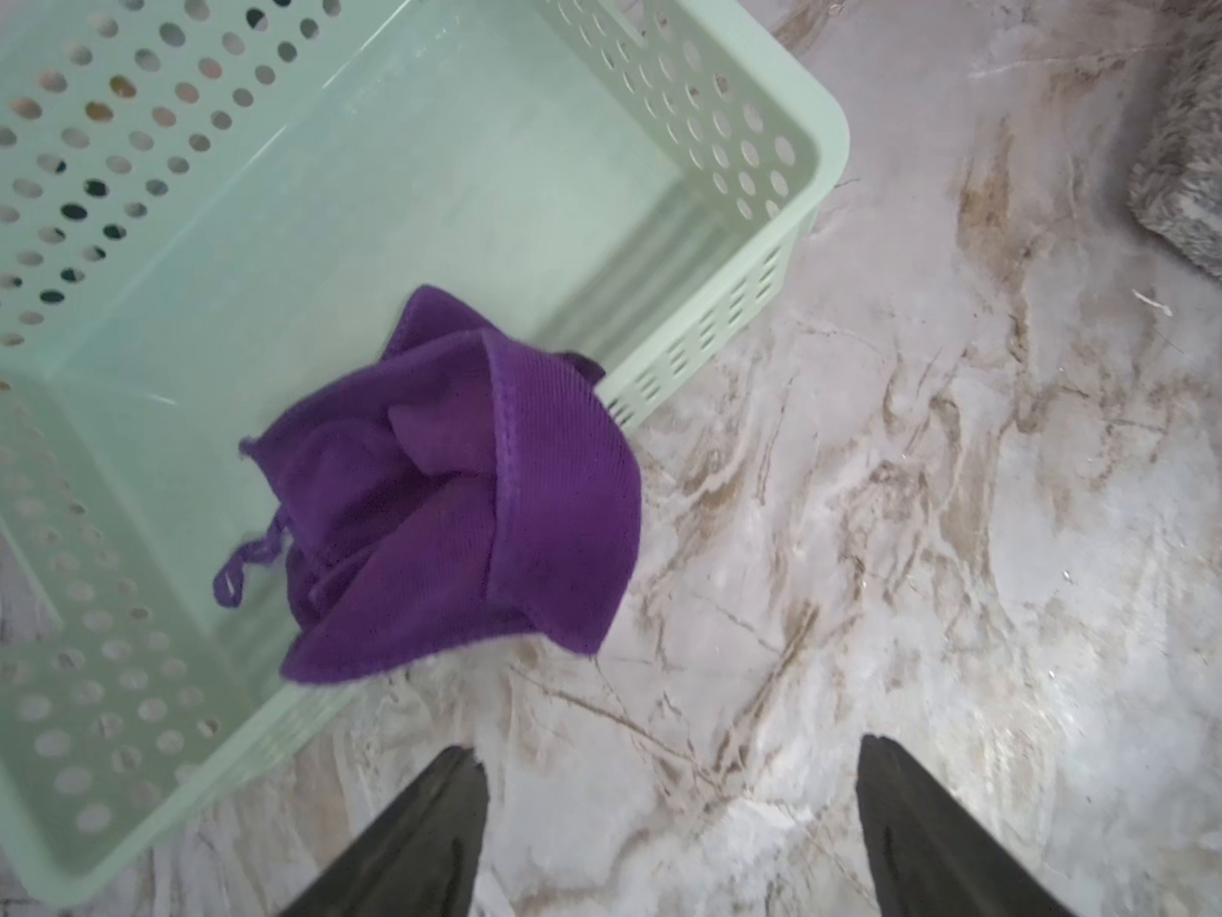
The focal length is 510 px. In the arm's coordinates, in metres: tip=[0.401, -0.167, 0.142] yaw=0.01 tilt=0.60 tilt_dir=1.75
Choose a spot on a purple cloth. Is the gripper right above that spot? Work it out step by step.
Purple cloth: at (454, 472)
Spot straight below the gripper: (709, 635)
Gap right in the picture ≈ -0.079 m
Gap up in the picture ≈ 0.060 m
Picture right, in the arm's axes = (cos(yaw), sin(yaw)) = (cos(0.01), sin(0.01)) = (1.000, 0.010)
Picture up, in the arm's axes = (-sin(yaw), cos(yaw)) = (-0.010, 1.000)
Move = gap right × picture right + gap up × picture up = -0.079 × (1.000, 0.010) + 0.060 × (-0.010, 1.000) = (-0.080, 0.059) m
Target = tip + move = (0.401, -0.167) + (-0.080, 0.059) = (0.321, -0.108) m
Length of the move = √((-0.080)² + 0.059²) = 0.099 m
Lined up (within 0.02 m)? 0.099 ≥ 0.02, so no
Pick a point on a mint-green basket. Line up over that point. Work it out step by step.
Mint-green basket: at (219, 173)
Spot straight below the gripper: (709, 635)
Gap right in the picture ≈ -0.239 m
Gap up in the picture ≈ 0.209 m
Picture right, in the arm's axes = (cos(yaw), sin(yaw)) = (cos(0.01), sin(0.01)) = (1.000, 0.010)
Picture up, in the arm's axes = (-sin(yaw), cos(yaw)) = (-0.010, 1.000)
Move = gap right × picture right + gap up × picture up = -0.239 × (1.000, 0.010) + 0.209 × (-0.010, 1.000) = (-0.241, 0.207) m
Target = tip + move = (0.401, -0.167) + (-0.241, 0.207) = (0.160, 0.040) m
Length of the move = √((-0.241)² + 0.207²) = 0.318 m
Lined up before moving (within 0.02 m)? 0.318 ≥ 0.02, so no
